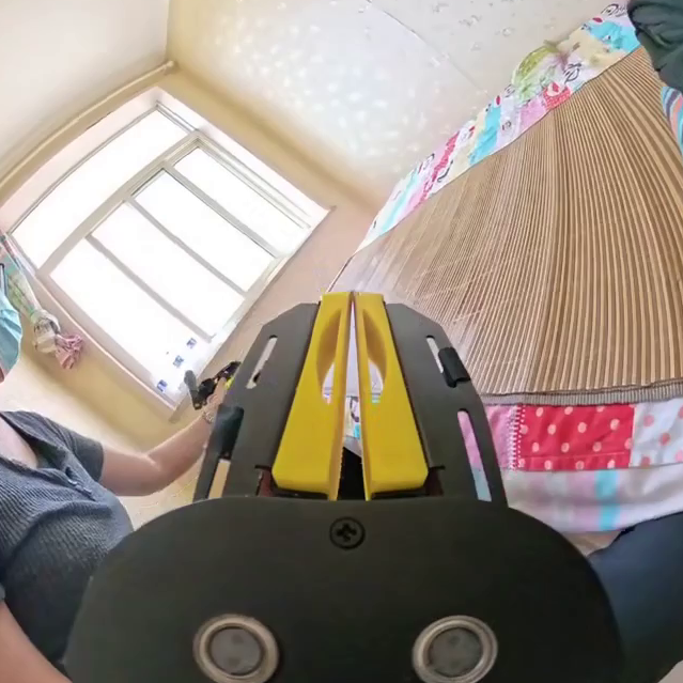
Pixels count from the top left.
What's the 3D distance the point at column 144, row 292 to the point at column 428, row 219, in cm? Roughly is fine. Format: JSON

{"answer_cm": 165}

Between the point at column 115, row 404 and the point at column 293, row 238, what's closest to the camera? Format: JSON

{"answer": "point at column 115, row 404"}

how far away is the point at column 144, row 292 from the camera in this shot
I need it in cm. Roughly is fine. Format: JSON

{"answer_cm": 158}

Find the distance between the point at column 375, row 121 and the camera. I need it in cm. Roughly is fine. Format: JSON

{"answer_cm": 136}

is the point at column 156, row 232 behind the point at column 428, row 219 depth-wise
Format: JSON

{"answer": true}

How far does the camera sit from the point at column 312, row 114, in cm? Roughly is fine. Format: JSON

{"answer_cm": 151}

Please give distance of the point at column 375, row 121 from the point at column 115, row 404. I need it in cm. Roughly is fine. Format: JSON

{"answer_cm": 210}

